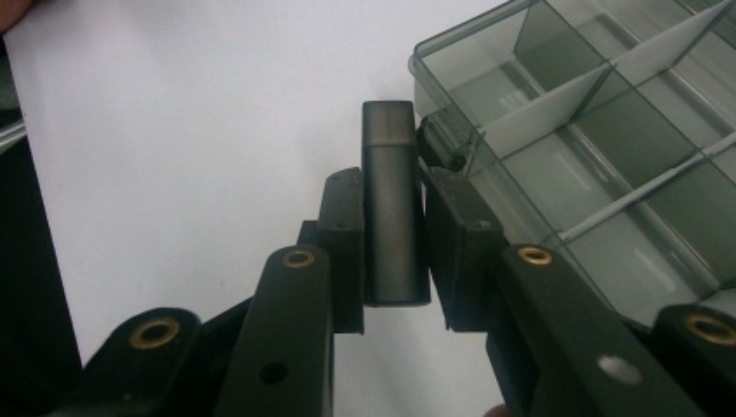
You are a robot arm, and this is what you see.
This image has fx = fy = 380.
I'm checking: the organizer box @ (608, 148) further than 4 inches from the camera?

yes

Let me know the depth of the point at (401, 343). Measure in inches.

approximately 6.2 inches

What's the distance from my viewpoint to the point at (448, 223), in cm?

approximately 8.2 centimetres

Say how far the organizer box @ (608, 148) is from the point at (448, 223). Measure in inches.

approximately 5.3 inches

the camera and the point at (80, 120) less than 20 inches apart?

yes

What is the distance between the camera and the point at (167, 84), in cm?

approximately 21.7 centimetres

